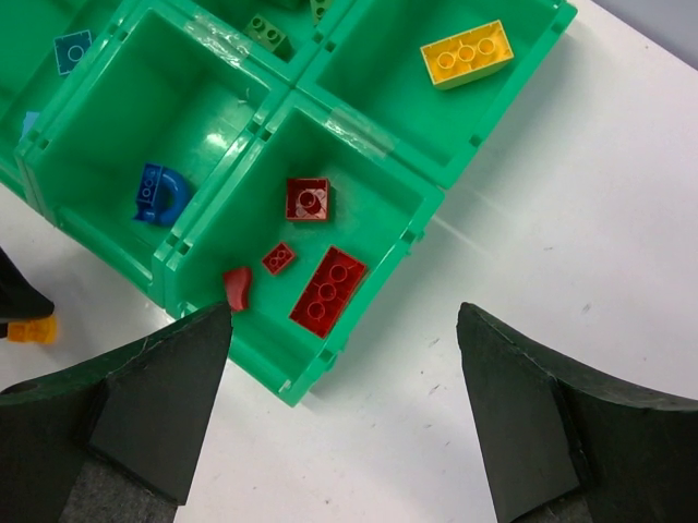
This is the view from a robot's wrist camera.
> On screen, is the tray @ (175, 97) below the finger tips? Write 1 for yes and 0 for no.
0
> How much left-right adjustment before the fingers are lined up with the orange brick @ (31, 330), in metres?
Left: 0.26 metres
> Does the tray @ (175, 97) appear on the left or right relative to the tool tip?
Left
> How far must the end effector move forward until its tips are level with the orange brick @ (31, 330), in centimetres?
Approx. 9 centimetres
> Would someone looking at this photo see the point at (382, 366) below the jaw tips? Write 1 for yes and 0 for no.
1
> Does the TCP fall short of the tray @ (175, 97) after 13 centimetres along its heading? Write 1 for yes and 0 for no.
1
